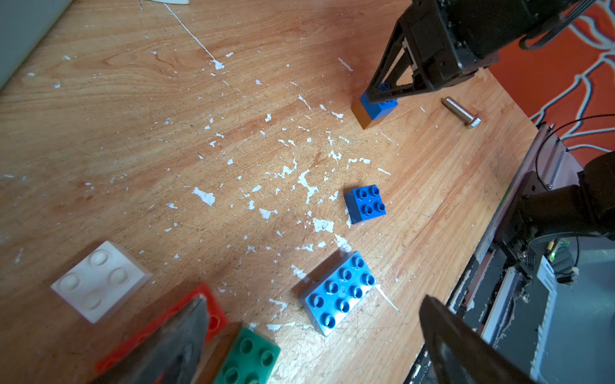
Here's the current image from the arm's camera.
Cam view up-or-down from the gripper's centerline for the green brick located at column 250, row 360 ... down
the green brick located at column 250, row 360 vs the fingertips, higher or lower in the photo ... lower
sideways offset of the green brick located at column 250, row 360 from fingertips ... left: 4 centimetres
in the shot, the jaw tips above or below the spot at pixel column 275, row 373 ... above
